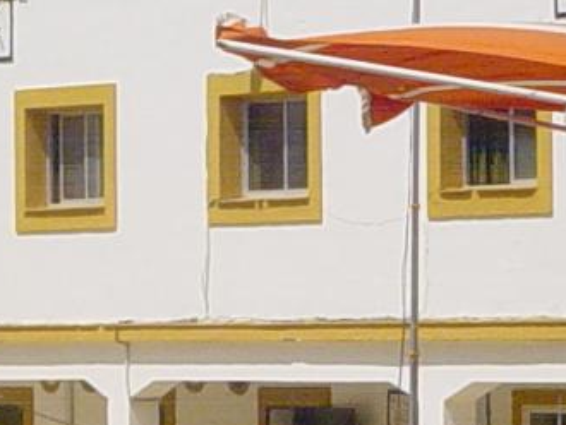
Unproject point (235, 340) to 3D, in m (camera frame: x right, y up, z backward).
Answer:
(-0.12, -0.32, -13.50)

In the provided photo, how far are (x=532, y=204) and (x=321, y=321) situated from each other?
3.81 feet

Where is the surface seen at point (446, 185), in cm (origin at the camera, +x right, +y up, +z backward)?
(38, 6, -1250)

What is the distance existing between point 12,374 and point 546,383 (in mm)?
2212

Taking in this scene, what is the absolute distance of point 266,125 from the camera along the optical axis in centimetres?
1331

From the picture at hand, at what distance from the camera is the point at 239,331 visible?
1343cm

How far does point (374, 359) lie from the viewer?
13.2 metres

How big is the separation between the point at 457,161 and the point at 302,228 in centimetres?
69

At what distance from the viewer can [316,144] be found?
12.9m

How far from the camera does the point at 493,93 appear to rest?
387 cm

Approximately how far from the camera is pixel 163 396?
1413 cm

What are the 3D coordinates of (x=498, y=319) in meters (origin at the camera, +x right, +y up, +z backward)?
(0.50, -0.25, -12.56)

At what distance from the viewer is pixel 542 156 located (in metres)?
12.1

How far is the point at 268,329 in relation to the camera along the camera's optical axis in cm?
1337

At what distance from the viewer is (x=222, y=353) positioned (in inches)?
535
